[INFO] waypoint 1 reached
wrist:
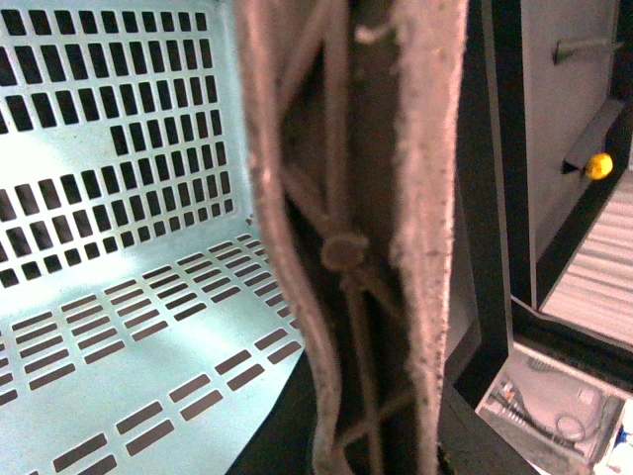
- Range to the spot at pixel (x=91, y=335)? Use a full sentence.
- The distance between the lens and the spot at pixel (x=91, y=335) is 27.0cm.
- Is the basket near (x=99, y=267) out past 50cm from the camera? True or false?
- false
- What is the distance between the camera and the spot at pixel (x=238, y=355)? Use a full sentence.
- The spot at pixel (x=238, y=355) lies at roughly 26.1cm from the camera.
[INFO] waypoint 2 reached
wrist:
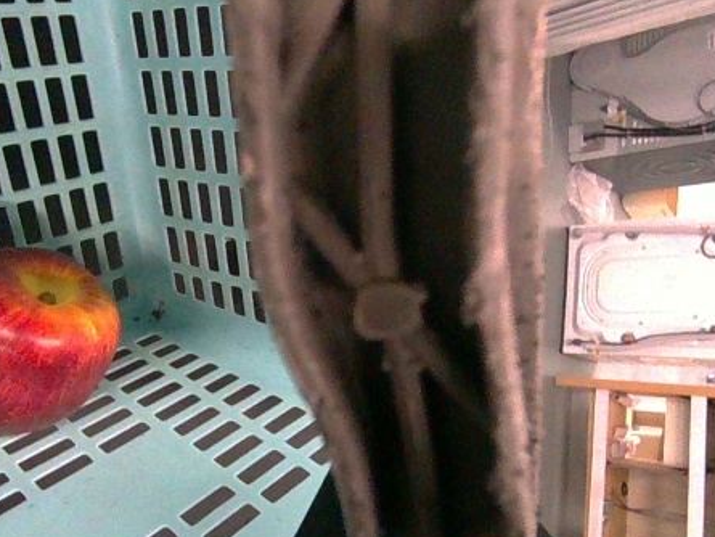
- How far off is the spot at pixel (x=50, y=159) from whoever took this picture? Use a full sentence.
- The camera is separated from the spot at pixel (x=50, y=159) by 31.1cm.
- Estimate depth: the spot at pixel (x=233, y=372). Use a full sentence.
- The spot at pixel (x=233, y=372) sits 33.0cm from the camera.
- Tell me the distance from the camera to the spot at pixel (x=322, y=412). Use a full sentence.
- In camera coordinates, the spot at pixel (x=322, y=412) has a depth of 7.9cm.
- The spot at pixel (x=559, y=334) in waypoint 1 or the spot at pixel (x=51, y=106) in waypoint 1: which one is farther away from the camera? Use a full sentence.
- Between the spot at pixel (x=559, y=334) in waypoint 1 and the spot at pixel (x=51, y=106) in waypoint 1, the greater distance from the camera belongs to the spot at pixel (x=559, y=334) in waypoint 1.
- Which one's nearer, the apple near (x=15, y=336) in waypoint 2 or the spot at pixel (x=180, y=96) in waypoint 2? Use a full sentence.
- From the camera's viewpoint, the closer of the apple near (x=15, y=336) in waypoint 2 and the spot at pixel (x=180, y=96) in waypoint 2 is the apple near (x=15, y=336) in waypoint 2.
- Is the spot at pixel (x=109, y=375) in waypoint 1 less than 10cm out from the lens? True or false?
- false
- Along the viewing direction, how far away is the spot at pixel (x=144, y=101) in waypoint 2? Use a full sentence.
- From the lens, the spot at pixel (x=144, y=101) in waypoint 2 is about 32.7cm away.
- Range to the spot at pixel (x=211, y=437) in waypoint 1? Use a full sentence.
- Along the camera's viewing axis, the spot at pixel (x=211, y=437) in waypoint 1 is 21.6cm out.
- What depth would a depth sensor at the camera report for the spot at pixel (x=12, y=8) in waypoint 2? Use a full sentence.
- From the lens, the spot at pixel (x=12, y=8) in waypoint 2 is about 28.6cm away.
